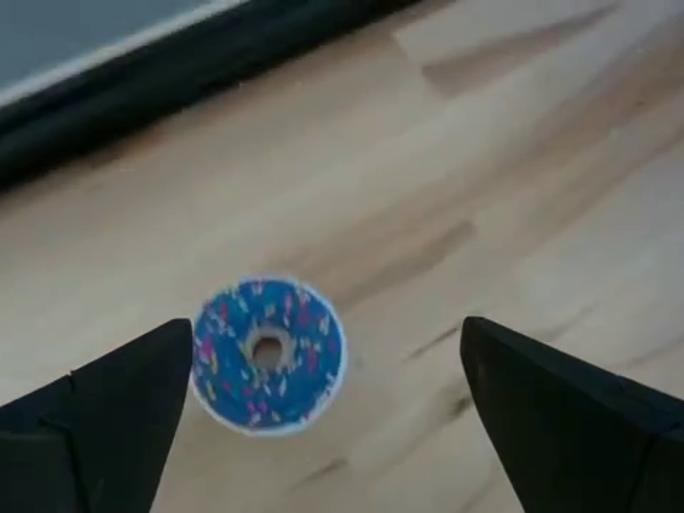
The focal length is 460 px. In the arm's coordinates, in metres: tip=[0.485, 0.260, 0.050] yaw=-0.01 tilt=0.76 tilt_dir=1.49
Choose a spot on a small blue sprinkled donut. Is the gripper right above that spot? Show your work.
Small blue sprinkled donut: pixel (267, 354)
Going straight down, the gripper lands at: (319, 360)
Error right in the image ≈ -0.015 m
Error up in the image ≈ 0.002 m
Image right, in the arm's axes = (cos(yaw), sin(yaw)) = (cos(-0.01), sin(-0.01)) = (1.000, -0.010)
Image up, in the arm's axes = (-sin(yaw), cos(yaw)) = (0.010, 1.000)
Move = error right × image right + error up × image up = -0.015 × (1.000, -0.010) + 0.002 × (0.010, 1.000) = (-0.015, 0.002) m
Goal = tip + move = (0.485, 0.260) + (-0.015, 0.002) = (0.470, 0.262) m
Distance to move = √((-0.015)² + 0.002²) = 0.015 m
Lined up (within 0.02 m)? 0.015 < 0.02, so yes
